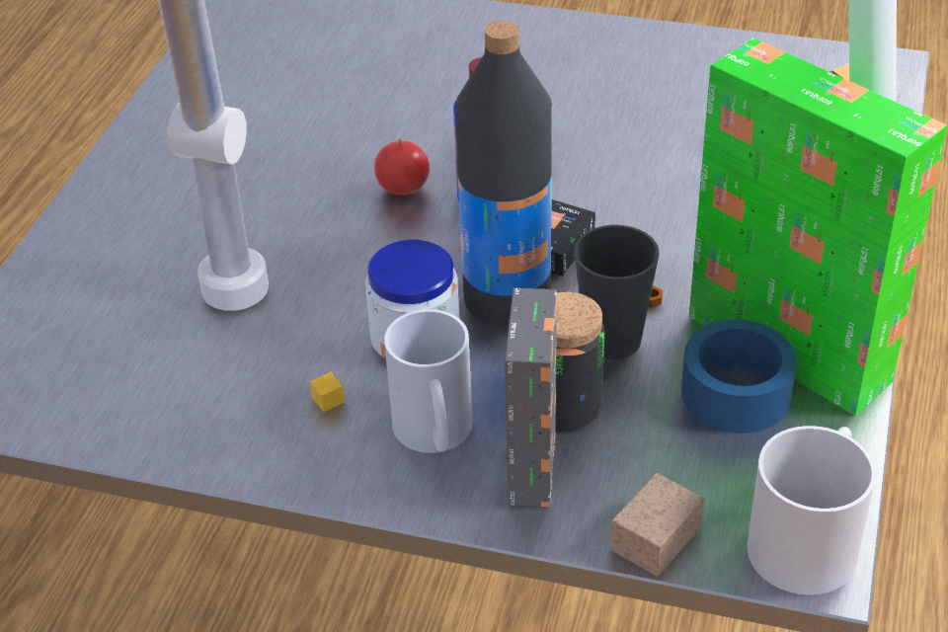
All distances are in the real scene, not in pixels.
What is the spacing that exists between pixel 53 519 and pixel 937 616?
1347mm

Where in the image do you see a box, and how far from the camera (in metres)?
(657,523), 1.277 metres

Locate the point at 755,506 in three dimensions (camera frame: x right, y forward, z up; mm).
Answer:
(230, 1255, -155)

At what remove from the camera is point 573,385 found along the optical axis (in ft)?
4.492

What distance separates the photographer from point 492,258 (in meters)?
1.465

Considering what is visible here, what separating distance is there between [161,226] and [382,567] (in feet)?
2.776

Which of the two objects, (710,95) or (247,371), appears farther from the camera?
(247,371)

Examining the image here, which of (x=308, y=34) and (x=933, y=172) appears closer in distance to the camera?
(x=933, y=172)

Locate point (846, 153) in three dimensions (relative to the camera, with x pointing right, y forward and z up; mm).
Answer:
(305, 1261, 133)

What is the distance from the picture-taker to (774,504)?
3.999 feet

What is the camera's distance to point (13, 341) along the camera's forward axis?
1.526 metres

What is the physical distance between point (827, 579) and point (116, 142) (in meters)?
0.962

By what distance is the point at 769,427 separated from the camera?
4.620ft

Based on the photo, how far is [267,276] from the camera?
1561mm

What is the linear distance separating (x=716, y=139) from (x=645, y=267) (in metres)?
0.153

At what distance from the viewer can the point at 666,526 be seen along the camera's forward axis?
50.19 inches

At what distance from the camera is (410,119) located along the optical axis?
1.787 m

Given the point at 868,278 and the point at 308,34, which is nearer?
the point at 868,278
